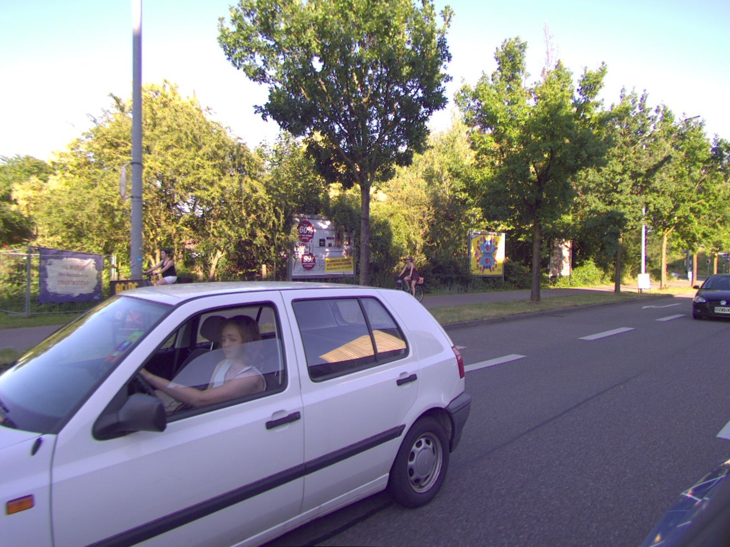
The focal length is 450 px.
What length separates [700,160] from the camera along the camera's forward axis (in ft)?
97.7

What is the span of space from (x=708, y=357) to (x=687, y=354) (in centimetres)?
30

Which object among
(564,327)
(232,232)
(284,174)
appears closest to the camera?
(564,327)

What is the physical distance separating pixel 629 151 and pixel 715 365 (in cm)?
2160

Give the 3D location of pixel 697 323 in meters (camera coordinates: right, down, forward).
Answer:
(8.81, 1.29, 12.75)

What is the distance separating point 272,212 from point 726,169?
31.5 metres

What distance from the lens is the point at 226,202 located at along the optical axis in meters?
16.2

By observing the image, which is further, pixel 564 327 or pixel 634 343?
pixel 564 327

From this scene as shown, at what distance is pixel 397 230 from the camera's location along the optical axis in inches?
877

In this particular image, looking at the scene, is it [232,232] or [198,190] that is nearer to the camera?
[198,190]

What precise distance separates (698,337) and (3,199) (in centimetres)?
2920

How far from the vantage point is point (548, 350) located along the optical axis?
28.3 feet

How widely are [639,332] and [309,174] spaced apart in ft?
41.4

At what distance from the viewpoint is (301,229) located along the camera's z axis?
2033 centimetres

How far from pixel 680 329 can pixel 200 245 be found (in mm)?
15330

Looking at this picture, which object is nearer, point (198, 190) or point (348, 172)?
point (348, 172)

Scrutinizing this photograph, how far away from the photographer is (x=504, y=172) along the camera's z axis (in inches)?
692

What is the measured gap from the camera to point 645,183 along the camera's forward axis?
85.8 feet

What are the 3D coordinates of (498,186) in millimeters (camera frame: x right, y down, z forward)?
(4983, -3146, 17370)

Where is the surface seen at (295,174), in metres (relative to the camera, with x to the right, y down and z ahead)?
(-2.92, -3.97, 18.74)

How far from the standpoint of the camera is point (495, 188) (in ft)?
57.3

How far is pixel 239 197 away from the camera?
1719cm

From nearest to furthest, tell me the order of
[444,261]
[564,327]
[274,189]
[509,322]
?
1. [564,327]
2. [509,322]
3. [274,189]
4. [444,261]
